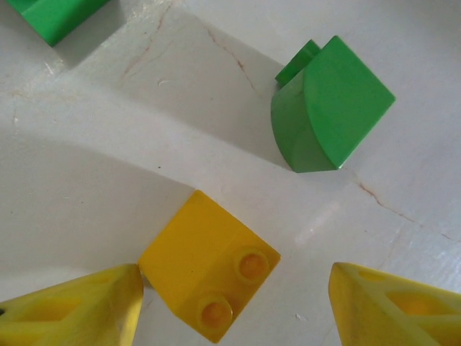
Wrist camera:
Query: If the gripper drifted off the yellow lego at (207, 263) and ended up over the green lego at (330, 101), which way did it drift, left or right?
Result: right
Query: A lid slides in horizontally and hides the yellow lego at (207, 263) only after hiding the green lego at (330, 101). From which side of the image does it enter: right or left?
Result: right
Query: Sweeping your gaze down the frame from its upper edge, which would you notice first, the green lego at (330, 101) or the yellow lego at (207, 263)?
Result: the green lego
